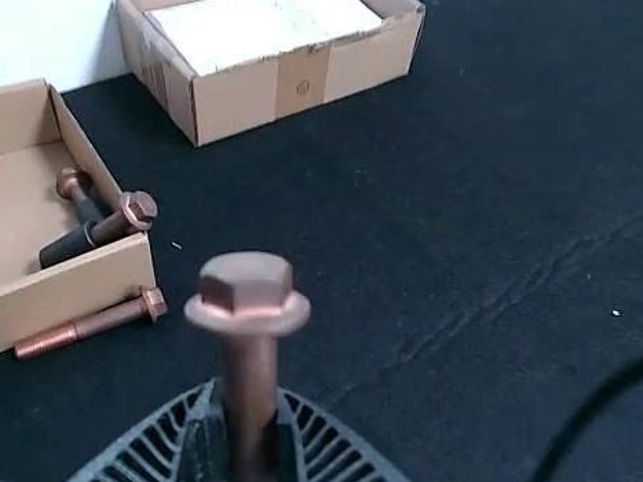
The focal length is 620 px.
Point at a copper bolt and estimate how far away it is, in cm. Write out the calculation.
Pixel: (148, 305)
Edge pixels: (17, 343), (164, 300)
Span in the image = sqrt((164 - 17)^2 + (343 - 300)^2) = 153 px
Actual span ≈ 7.3 cm
Distance = focal length * actual span / span in the image = 620 * 7.3 / 153 = 29.6 cm
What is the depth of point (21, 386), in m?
0.30
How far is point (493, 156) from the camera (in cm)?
41.9
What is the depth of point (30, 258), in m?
0.34
